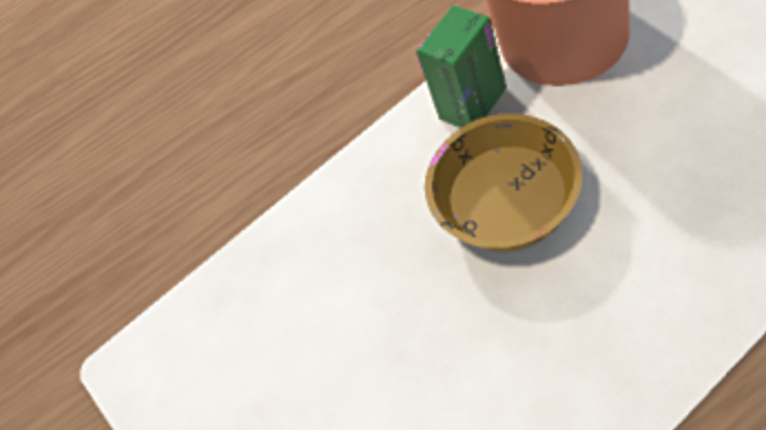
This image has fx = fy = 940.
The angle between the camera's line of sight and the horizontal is 55°.
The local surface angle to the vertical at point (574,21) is 1°.
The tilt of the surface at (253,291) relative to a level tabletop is 0°.
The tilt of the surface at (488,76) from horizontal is 90°.
